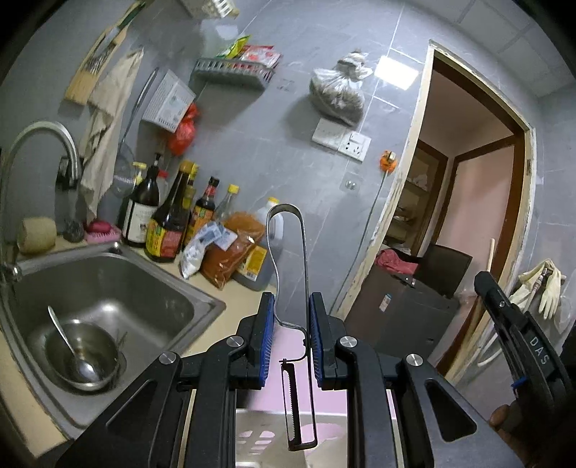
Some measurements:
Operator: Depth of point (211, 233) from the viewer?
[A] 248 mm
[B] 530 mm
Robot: B
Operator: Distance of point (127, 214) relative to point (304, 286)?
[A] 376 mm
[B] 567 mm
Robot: B
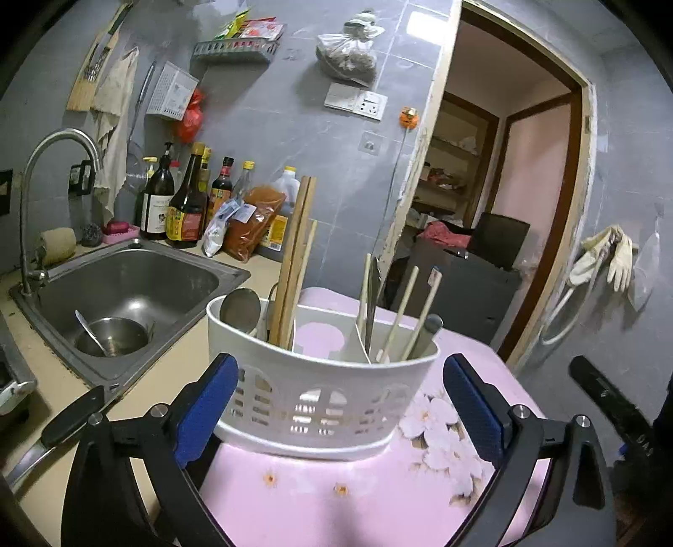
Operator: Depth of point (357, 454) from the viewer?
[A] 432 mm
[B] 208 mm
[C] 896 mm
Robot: B
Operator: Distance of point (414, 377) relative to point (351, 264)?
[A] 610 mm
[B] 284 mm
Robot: A
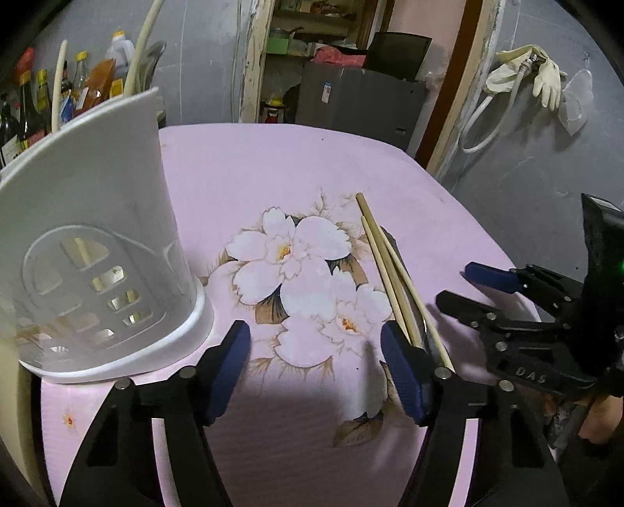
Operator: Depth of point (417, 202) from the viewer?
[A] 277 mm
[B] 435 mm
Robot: A
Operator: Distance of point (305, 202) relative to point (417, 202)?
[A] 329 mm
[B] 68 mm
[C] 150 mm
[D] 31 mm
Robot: C
